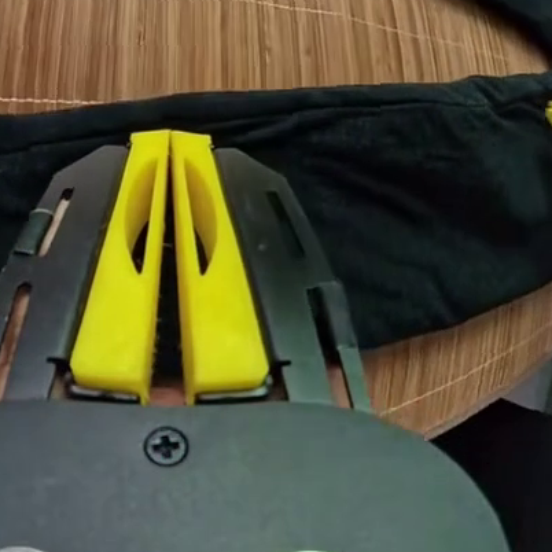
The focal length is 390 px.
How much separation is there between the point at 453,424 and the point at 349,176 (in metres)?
0.28

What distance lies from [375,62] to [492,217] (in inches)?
6.68

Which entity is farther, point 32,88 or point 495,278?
point 495,278

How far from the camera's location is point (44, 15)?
0.14 meters

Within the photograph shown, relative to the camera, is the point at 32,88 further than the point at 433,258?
No

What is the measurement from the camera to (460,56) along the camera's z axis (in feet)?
1.01

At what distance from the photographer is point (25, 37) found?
143 millimetres

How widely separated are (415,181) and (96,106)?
22.2 cm

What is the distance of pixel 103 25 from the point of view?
0.16 m

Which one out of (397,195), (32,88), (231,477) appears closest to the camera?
(231,477)

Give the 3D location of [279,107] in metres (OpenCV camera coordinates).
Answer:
(0.005, -0.096, 0.214)

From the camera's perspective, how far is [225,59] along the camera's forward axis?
0.659 ft

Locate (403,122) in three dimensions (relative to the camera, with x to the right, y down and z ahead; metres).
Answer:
(0.093, -0.099, 0.256)

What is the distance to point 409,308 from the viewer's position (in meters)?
0.29

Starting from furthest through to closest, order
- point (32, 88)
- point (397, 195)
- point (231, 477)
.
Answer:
point (397, 195)
point (32, 88)
point (231, 477)

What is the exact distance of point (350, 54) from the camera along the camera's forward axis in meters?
0.24

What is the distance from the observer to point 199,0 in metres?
0.19

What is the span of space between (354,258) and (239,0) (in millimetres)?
183

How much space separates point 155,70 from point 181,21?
36 millimetres

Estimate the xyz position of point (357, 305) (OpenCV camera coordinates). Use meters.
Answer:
(0.055, 0.021, 0.270)

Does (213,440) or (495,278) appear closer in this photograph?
(213,440)

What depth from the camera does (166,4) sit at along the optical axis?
177 millimetres

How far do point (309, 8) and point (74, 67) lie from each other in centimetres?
16.5
